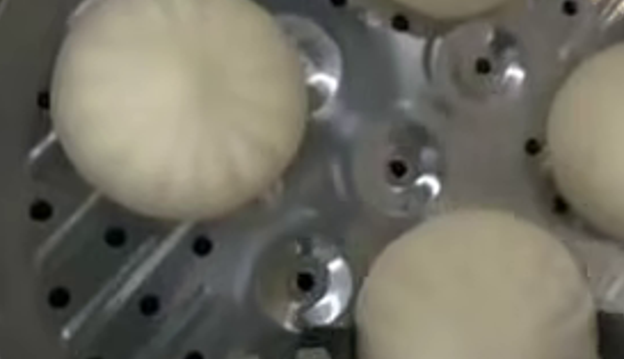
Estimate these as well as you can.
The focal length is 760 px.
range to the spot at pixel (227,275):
26.6 centimetres
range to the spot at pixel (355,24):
28.0 centimetres
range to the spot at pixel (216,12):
23.2 centimetres
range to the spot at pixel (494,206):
27.1 centimetres
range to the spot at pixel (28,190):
26.3 centimetres
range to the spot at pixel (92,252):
26.3 centimetres
